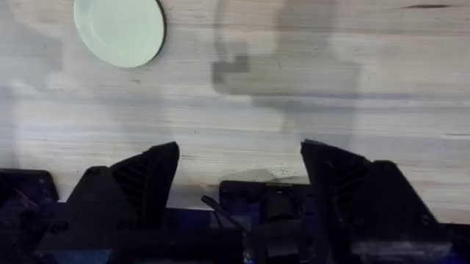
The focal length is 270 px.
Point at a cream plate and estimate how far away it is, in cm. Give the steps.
Location: (120, 25)
Opposite edges: (79, 33), (164, 33)
Apparent span = 164 - 79 = 85 px
Physical span ~ 11.4 cm
Depth = focal length * physical span / apparent span = 270 * 11.4 / 85 = 36.2 cm
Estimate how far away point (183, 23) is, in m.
0.345
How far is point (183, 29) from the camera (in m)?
0.348
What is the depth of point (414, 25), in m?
0.332
